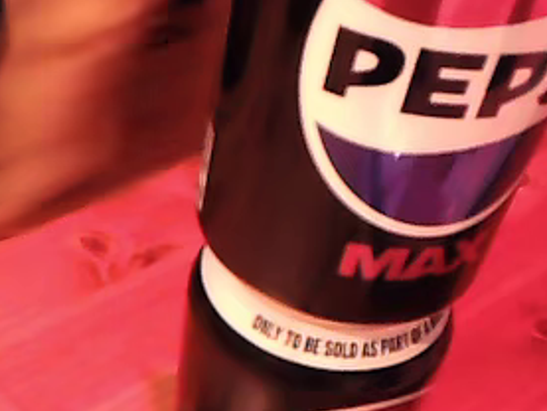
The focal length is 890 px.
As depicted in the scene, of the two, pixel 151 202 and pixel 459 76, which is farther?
pixel 151 202

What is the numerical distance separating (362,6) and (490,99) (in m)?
0.027

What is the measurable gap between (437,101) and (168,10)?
415 millimetres

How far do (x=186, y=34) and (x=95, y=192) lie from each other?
6.17 inches

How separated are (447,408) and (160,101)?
21.9 cm

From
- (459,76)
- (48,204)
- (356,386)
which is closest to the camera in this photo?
(459,76)

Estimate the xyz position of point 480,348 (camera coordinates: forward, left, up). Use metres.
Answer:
(0.355, -0.080, -0.056)

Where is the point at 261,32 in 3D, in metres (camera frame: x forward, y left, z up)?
(0.151, 0.002, 0.029)

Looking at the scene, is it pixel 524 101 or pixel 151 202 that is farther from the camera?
pixel 151 202

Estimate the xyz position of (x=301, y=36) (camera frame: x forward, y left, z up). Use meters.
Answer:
(0.145, -0.004, 0.027)

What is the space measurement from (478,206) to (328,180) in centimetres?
2.9

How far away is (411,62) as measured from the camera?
0.141 m

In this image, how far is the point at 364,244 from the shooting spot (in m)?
0.164

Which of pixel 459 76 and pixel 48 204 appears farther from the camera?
pixel 48 204

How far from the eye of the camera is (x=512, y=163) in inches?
6.41

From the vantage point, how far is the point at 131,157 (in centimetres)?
41.8

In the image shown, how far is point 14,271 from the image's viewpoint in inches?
13.64

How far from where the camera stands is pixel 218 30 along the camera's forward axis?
0.527 metres

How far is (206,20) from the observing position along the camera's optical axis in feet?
1.752

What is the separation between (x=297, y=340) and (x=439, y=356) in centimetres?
3.9

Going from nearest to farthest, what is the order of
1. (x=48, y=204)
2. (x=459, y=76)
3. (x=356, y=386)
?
(x=459, y=76) → (x=356, y=386) → (x=48, y=204)

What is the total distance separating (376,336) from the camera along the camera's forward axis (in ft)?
0.608

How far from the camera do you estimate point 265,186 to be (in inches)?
6.48
